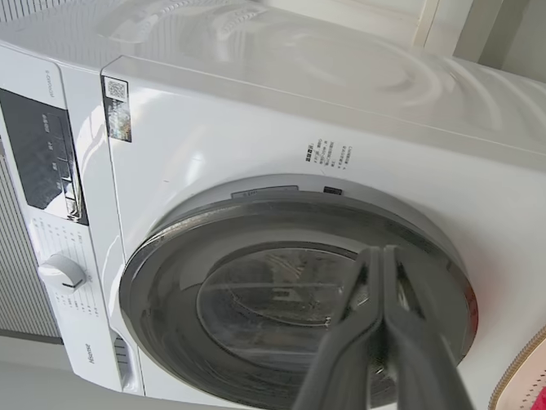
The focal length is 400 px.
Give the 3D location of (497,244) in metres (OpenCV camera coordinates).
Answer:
(0.265, 0.049, 0.441)

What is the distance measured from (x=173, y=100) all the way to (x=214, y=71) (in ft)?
0.216

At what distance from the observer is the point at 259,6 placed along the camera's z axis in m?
0.700

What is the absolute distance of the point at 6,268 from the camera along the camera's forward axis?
202.1 cm

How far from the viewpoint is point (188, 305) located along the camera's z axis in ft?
1.895

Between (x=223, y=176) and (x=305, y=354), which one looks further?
(x=305, y=354)

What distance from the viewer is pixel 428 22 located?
1.013 metres

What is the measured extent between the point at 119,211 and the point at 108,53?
0.173 meters

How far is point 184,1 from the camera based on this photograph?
647mm

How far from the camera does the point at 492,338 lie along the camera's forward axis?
1.790ft

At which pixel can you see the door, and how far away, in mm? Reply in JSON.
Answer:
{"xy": [174, 268], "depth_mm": 505}

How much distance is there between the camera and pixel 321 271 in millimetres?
561

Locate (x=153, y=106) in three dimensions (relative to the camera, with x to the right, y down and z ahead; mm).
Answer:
(-112, -95, 421)

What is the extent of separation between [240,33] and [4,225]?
66.31 inches

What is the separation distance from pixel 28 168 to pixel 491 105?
22.65 inches

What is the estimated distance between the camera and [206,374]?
2.113 ft

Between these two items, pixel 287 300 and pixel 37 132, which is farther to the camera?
pixel 287 300
